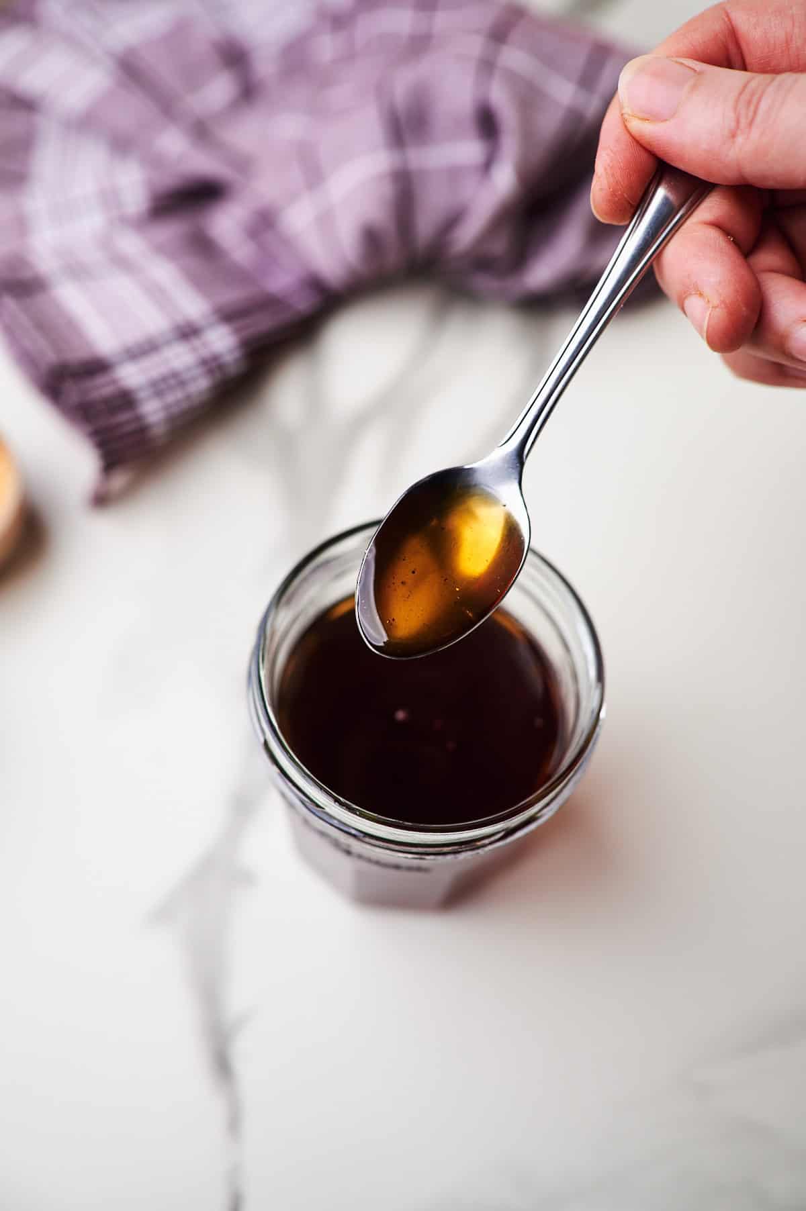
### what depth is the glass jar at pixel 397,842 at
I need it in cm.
30.3 centimeters

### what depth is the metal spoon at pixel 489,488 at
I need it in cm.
31.8 centimeters

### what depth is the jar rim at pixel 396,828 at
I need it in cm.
29.9 centimeters

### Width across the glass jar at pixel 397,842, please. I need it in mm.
76 millimeters

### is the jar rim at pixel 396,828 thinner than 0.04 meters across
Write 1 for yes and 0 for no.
0

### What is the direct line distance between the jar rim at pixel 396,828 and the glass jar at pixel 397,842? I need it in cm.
0.5 centimeters

